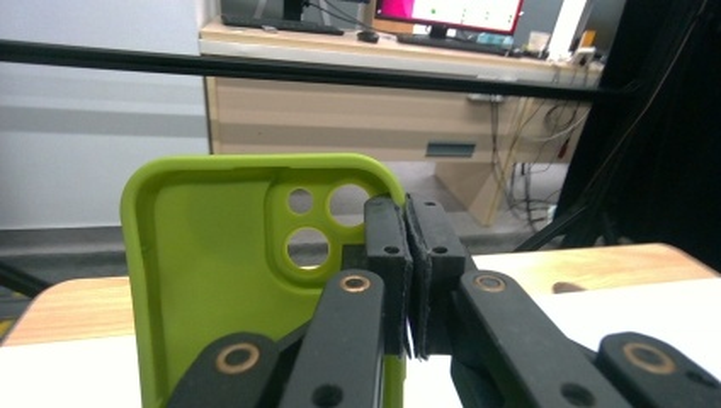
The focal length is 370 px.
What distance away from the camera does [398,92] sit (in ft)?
4.382

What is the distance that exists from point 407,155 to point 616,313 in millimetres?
1169

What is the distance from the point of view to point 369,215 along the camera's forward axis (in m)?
0.101

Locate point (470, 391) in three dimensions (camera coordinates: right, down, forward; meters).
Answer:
(0.021, 0.036, 0.071)

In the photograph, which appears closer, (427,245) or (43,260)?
(427,245)

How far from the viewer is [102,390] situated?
25.1cm

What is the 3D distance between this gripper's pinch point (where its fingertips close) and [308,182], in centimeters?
3.2

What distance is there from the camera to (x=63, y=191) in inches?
48.29

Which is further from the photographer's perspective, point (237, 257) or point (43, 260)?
point (43, 260)

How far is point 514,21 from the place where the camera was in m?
1.583

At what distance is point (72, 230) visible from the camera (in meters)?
1.306

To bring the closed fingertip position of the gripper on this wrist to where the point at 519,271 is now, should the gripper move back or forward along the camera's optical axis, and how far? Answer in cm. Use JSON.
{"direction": "forward", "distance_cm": 34.6}

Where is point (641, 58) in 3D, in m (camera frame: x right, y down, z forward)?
(0.882, -0.455, 1.151)

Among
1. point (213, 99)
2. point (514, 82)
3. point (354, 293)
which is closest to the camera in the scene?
point (354, 293)

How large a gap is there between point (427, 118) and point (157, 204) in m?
1.380

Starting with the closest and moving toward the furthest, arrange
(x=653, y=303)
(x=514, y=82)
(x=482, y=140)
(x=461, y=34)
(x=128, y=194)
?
(x=128, y=194), (x=653, y=303), (x=514, y=82), (x=482, y=140), (x=461, y=34)

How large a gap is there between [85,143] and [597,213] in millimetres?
1772

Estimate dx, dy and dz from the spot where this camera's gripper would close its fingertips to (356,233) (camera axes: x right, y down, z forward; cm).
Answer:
(-1.1, 0.3, 1.4)

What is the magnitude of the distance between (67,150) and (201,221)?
54.41 inches

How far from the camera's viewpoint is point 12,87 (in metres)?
1.051

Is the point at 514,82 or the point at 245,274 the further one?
the point at 514,82

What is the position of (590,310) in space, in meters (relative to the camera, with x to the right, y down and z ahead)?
(0.237, 0.110, 0.378)

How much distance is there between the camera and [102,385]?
25.4 centimetres

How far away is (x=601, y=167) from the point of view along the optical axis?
1.303 metres

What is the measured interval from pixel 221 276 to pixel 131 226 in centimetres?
3.1

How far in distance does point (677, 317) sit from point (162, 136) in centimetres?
132.4

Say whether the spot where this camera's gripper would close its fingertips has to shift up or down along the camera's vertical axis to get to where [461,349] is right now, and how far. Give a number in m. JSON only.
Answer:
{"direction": "down", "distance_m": 0.022}
